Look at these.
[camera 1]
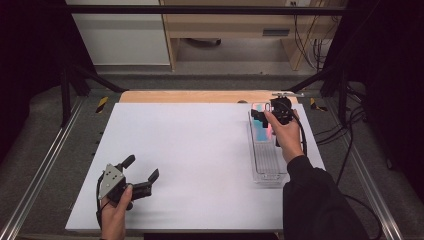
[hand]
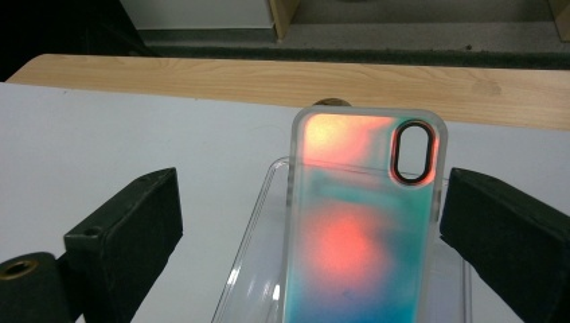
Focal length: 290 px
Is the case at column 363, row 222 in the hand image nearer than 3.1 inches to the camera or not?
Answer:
No.
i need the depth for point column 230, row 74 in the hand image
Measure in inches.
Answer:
14.9
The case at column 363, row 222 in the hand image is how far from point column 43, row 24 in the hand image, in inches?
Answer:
58.1
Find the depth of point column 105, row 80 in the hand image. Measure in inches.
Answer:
16.8
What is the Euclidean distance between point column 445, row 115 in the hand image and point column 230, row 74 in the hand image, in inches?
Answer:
10.0
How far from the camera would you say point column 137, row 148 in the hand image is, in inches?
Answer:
11.9
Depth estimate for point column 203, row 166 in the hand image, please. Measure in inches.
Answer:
10.7
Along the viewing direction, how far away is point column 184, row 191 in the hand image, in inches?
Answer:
10.2
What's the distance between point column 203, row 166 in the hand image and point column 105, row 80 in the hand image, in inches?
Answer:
10.8
